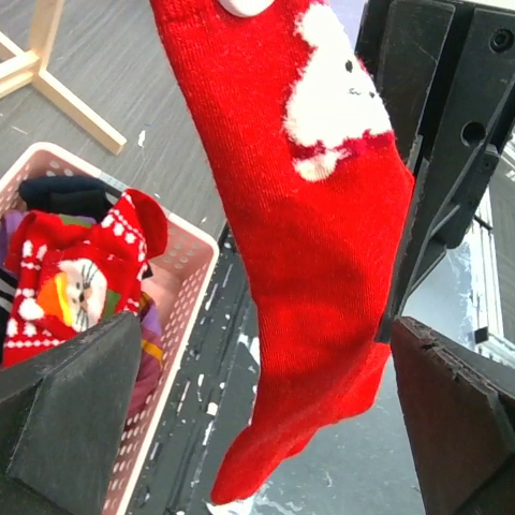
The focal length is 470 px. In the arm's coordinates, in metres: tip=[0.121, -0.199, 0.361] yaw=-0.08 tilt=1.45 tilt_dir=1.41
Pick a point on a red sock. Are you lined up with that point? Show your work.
Red sock: at (313, 179)
Going straight down, the gripper lands at: (263, 315)
Offset right in the image ≈ -0.011 m (measured parallel to the ground, though from here the point appears right of the landing spot)
Offset up in the image ≈ 0.020 m
Image right, in the arm's axes = (cos(yaw), sin(yaw)) = (cos(-0.08), sin(-0.08)) = (0.997, -0.080)
Image up, in the arm's axes = (-sin(yaw), cos(yaw)) = (0.080, 0.997)
Move = offset right × image right + offset up × image up = -0.011 × (0.997, -0.080) + 0.020 × (0.080, 0.997) = (-0.009, 0.021) m
Target = tip + move = (0.121, -0.199) + (-0.009, 0.021) = (0.112, -0.178) m
Length of the move = √((-0.009)² + 0.021²) = 0.023 m
Lined up (within 0.02 m)? 0.023 ≥ 0.02, so no
